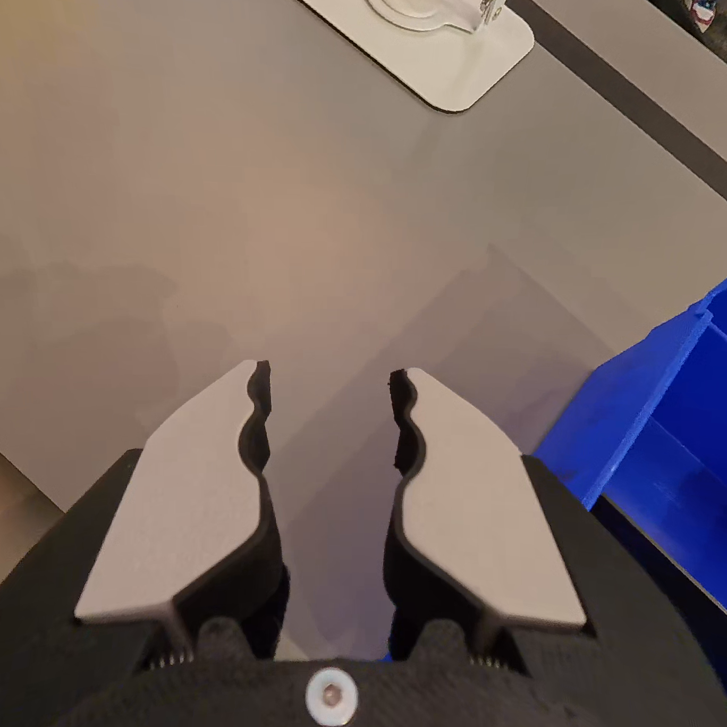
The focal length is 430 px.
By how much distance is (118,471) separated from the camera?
0.262 feet

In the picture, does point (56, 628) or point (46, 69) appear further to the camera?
point (46, 69)

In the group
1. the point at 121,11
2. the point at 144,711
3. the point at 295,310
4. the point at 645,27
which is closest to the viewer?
the point at 144,711

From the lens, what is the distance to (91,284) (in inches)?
10.28

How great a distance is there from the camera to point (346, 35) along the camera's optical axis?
15.67 inches

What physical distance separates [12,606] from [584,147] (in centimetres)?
50.5

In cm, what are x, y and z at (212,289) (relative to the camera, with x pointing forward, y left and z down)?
(28.1, 10.1, -4.7)

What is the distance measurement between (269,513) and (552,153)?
441mm

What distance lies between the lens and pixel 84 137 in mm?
298

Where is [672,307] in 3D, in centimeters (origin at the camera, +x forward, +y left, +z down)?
(38.4, -25.4, -4.3)

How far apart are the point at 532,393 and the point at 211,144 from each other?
0.296 metres

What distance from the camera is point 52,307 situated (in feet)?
0.818

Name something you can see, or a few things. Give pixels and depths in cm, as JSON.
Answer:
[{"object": "blue bin", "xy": [704, 445], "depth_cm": 32.1}, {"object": "grey table", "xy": [152, 169], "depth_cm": 30.3}]

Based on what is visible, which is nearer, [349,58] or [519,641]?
[519,641]

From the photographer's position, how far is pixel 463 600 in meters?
0.062

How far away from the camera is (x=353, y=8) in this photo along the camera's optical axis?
412 mm

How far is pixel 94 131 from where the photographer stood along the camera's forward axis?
0.301 m

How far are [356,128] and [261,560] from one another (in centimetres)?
37.1
